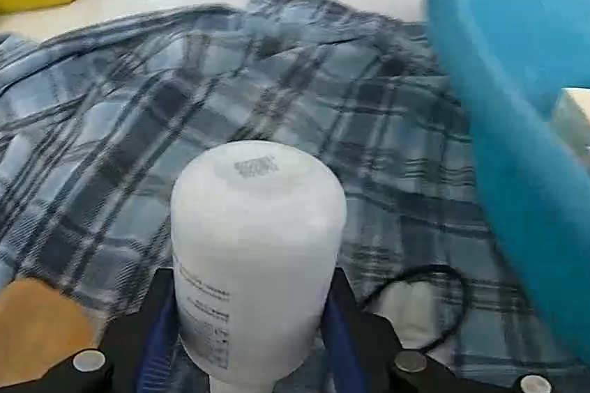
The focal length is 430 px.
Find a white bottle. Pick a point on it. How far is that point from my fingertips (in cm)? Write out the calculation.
Where the fingertips would meet: pixel (247, 280), depth ≈ 13.1 cm
White bottle: pixel (256, 249), depth ≈ 8.1 cm
Forward = object depth - fingertip depth = 8.1 - 13.1 = -5.0 cm
Right of the fingertips ≈ 0.2 cm
Down from the fingertips ≈ -1.9 cm
Distance = √(forward² + right² + down²) = √((-5.0)² + 0.2² + (-1.9)²) = 5.4 cm
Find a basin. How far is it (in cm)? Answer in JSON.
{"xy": [563, 220], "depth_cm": 8.8}
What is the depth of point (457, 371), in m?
0.15
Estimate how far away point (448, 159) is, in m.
0.23
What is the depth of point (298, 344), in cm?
9.8
